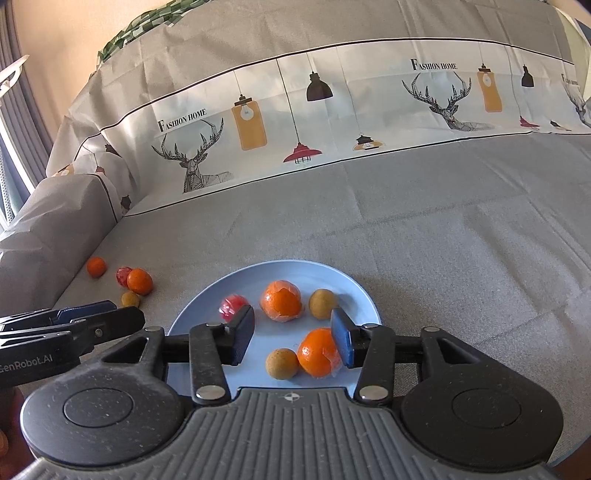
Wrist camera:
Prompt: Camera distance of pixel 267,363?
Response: 0.207 m

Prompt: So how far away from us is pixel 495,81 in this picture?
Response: 0.464 m

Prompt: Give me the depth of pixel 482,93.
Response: 0.484 m

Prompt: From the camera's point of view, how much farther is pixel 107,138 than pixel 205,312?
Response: 0.286 m

